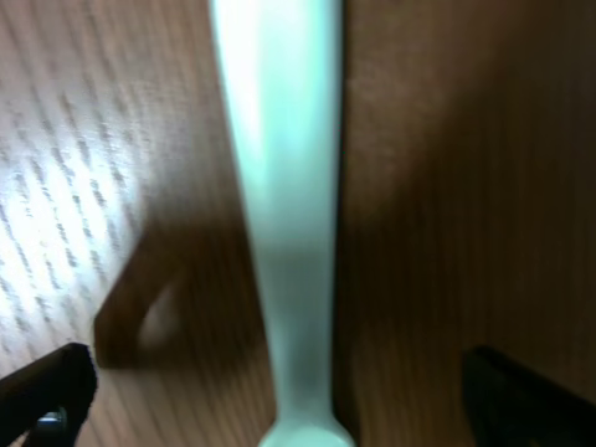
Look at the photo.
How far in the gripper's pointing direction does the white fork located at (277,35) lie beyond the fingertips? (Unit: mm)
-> 13 millimeters
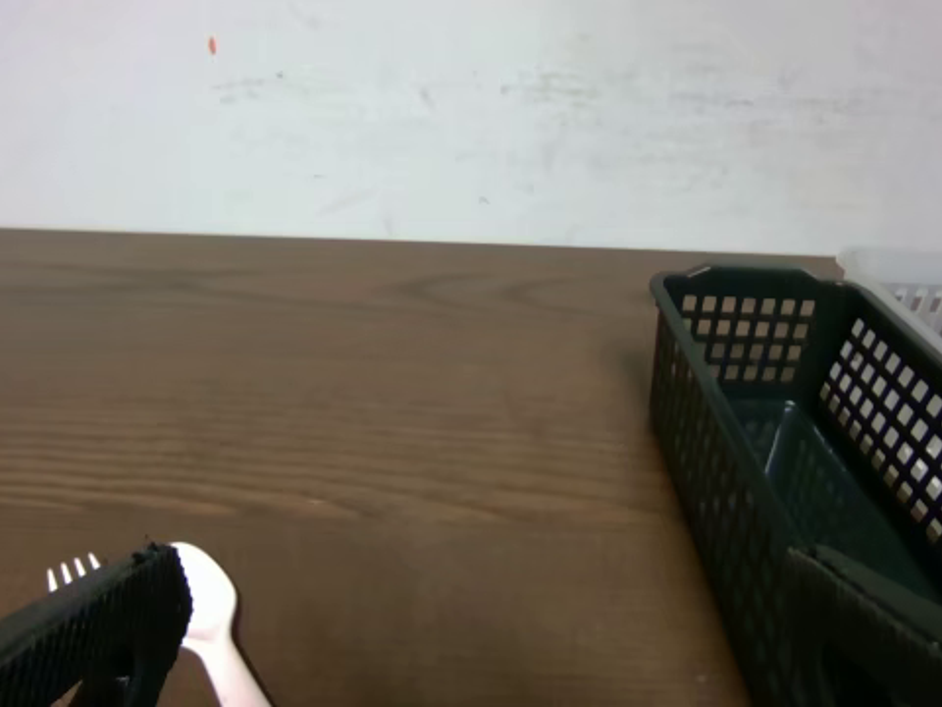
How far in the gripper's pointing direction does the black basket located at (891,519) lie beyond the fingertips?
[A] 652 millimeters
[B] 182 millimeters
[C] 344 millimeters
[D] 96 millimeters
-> B
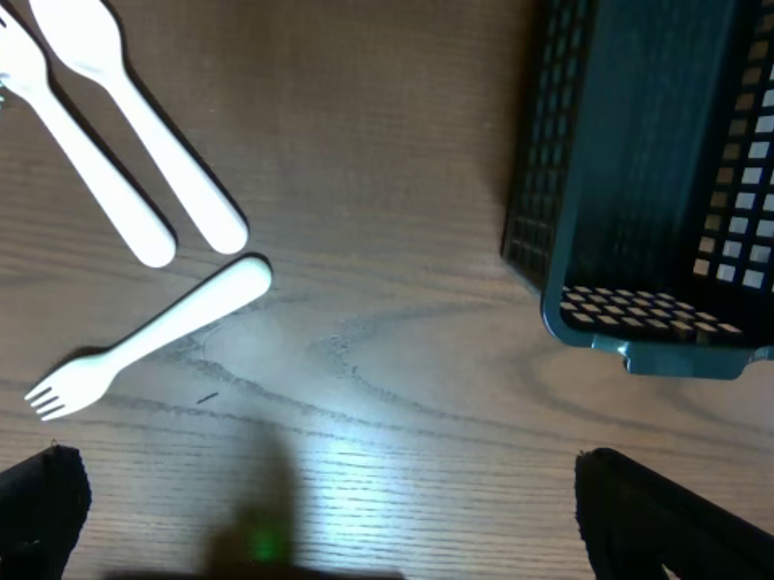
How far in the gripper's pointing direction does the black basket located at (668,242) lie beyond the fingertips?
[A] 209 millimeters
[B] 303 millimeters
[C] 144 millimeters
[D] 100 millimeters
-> A
